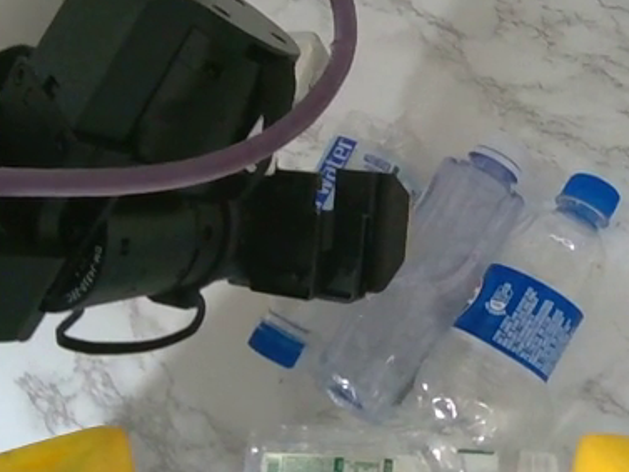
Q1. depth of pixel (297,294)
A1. 12.1 in

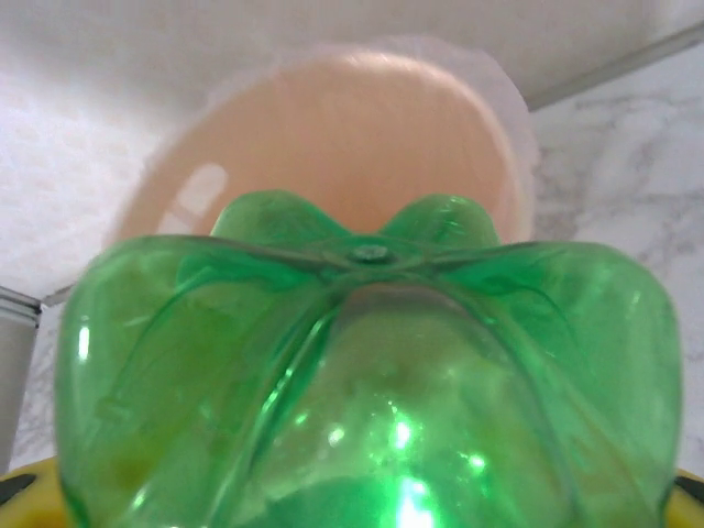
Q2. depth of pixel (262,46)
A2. 18.2 in

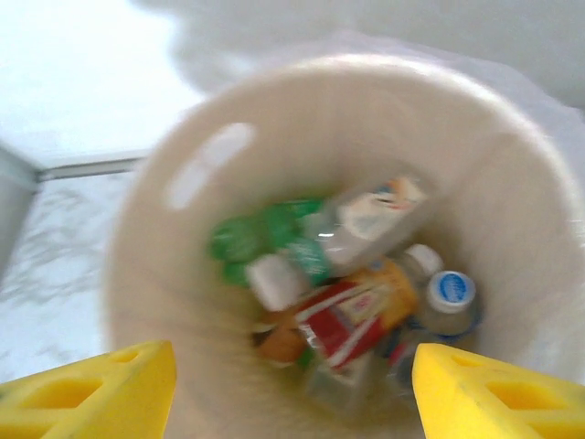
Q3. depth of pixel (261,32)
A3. 16.8 in

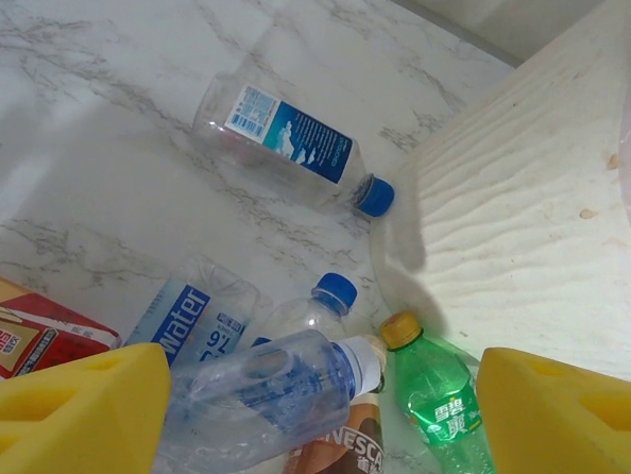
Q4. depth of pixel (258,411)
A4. 7.7 in

